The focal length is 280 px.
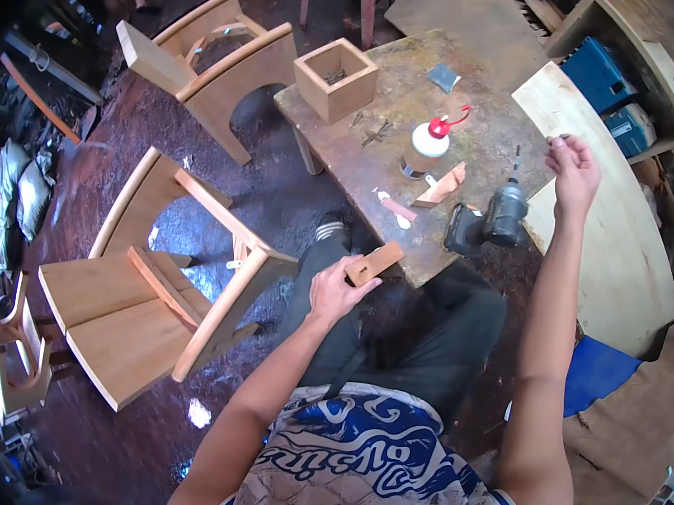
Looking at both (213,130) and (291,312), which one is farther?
(213,130)

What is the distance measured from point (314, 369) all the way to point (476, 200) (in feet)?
1.717

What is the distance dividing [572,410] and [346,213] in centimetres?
136.7

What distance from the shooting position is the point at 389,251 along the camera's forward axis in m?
0.557

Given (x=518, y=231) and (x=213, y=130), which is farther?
(x=213, y=130)

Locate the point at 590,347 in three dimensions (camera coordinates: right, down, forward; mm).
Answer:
(1334, 487, 943)

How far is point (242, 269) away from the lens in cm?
52.6

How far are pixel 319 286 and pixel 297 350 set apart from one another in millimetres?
121

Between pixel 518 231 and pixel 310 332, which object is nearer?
pixel 518 231

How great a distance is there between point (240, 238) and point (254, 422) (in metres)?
0.461

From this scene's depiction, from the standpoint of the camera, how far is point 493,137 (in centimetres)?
61.0

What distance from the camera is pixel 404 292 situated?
3.594 ft

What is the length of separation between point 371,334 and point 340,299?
2.196 feet

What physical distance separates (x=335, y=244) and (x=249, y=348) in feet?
2.502

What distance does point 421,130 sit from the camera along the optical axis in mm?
468

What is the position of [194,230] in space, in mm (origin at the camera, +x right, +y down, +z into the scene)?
(-663, -107, 1172)

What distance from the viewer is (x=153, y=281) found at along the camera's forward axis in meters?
0.693

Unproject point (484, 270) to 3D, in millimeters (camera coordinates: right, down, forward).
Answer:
(649, 73, 1101)

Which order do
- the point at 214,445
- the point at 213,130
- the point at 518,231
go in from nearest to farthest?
the point at 214,445 < the point at 518,231 < the point at 213,130

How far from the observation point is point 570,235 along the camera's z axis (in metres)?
0.265

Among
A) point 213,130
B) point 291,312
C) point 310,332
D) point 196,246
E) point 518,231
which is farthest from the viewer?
point 196,246

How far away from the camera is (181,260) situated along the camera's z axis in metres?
1.139

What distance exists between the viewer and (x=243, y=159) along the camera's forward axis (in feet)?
3.781
